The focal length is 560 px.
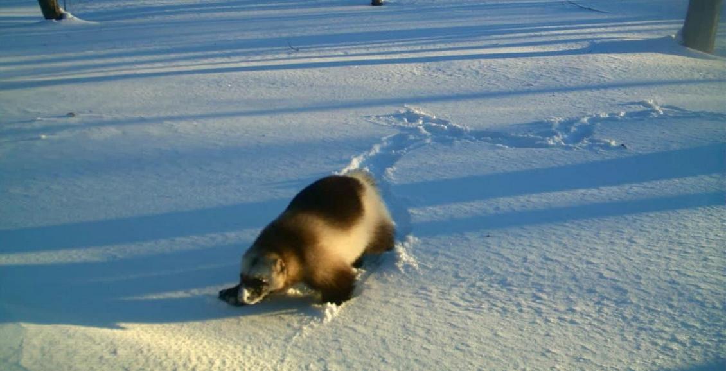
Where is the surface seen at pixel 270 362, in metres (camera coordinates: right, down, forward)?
(-0.44, 0.84, 2.66)

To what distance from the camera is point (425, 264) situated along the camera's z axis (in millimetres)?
3586

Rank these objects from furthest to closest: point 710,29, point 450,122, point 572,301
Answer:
point 710,29 → point 450,122 → point 572,301

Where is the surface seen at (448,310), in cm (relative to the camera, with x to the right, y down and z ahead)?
(47, 68, 305)

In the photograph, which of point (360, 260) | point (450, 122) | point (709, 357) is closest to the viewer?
point (709, 357)

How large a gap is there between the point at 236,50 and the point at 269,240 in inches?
317

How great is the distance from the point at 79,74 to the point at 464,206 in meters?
7.10

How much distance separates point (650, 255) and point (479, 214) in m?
1.17

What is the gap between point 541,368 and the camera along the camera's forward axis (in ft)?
8.27

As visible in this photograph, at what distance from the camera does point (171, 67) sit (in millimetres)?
9211

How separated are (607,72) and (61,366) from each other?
7.75m

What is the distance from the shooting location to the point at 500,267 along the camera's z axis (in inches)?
137

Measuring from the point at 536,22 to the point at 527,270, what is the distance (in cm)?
1099

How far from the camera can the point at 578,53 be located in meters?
9.40

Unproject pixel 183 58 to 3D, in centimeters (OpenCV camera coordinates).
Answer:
(-316, -223, 988)

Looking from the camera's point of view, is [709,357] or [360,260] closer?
[709,357]

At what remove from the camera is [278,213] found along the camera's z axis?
14.1 feet

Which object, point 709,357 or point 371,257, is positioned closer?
point 709,357

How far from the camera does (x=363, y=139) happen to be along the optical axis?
5.70m

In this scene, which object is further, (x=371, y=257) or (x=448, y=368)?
(x=371, y=257)

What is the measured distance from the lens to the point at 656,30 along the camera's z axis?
11.9 m

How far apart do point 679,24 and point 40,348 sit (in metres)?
14.6

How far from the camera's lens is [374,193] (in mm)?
4008
